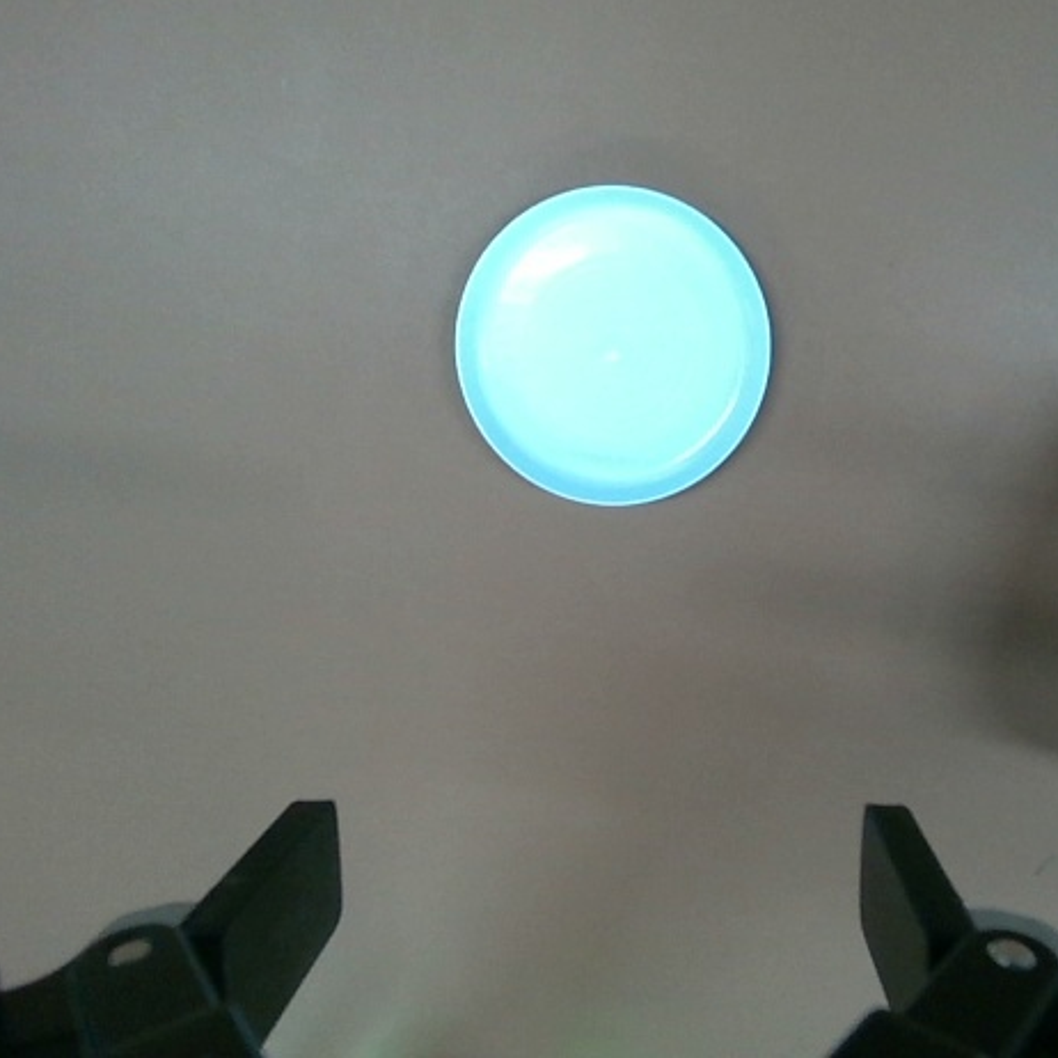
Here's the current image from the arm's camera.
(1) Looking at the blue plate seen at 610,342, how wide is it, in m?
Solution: Approximately 0.188 m
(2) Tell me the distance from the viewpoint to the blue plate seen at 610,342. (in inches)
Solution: Approximately 20.8 in
